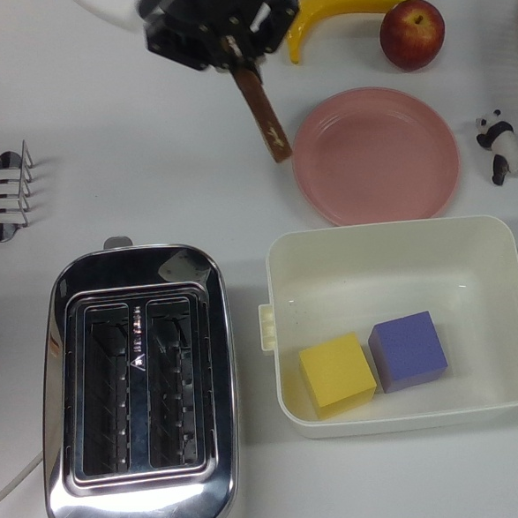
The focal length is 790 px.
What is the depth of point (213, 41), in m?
0.642
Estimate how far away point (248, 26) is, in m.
0.640
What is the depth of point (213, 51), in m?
0.653
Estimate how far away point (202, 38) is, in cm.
63.5
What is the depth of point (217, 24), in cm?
63.1
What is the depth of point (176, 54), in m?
0.656
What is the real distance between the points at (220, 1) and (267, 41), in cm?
9.1
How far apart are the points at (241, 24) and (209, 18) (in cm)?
4.3
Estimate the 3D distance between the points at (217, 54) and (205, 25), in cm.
4.1
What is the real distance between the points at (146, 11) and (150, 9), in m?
0.004
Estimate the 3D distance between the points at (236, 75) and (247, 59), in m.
0.025
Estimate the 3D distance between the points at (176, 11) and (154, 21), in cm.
6.5
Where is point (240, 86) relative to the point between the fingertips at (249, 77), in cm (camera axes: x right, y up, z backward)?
-0.7, -1.0, 0.9
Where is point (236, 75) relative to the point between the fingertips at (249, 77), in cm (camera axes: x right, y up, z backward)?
-1.0, -0.3, 2.4
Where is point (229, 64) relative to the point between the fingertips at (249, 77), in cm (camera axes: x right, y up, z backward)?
-1.4, 0.3, 4.0
